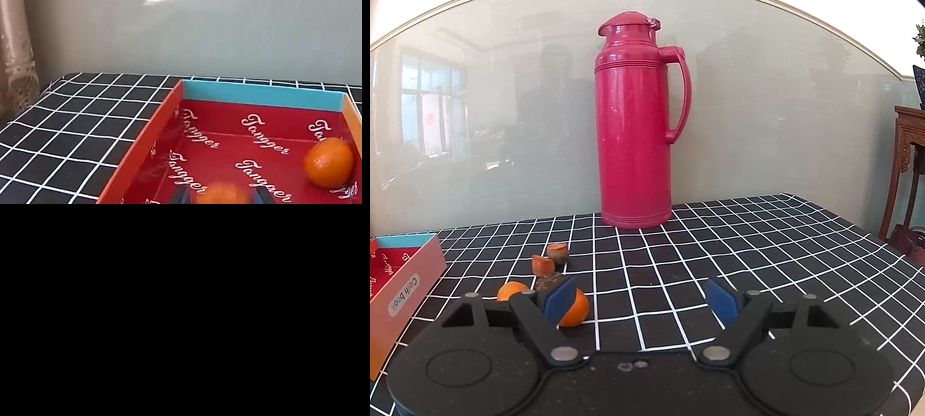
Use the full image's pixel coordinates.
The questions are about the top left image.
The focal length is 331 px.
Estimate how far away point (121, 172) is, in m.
0.194
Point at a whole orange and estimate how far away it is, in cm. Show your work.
Location: (328, 168)
Endpoints: (321, 188), (337, 137)
Size in pixels = √((337 - 321)² + (188 - 137)²) = 53 px
Real size ≈ 4.3 cm
Distance = focal length · real size / size in pixels = 331 · 4.3 / 53 = 26.9 cm
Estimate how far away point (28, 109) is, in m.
0.386
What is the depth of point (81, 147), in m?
0.317
